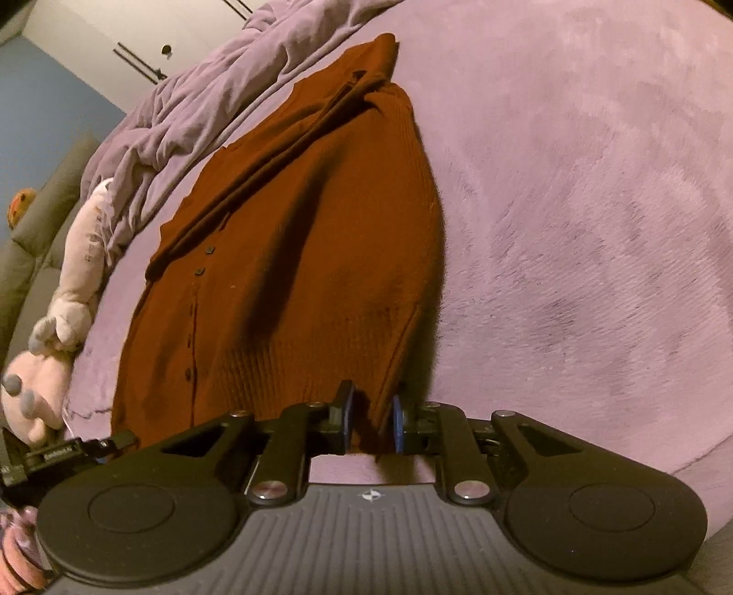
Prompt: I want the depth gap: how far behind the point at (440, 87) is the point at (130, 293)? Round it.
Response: 13 inches.

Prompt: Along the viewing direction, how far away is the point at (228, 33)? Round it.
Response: 60 inches.

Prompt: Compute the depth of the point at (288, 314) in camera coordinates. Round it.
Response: 8 inches.

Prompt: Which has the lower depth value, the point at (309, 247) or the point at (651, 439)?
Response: The point at (651, 439).

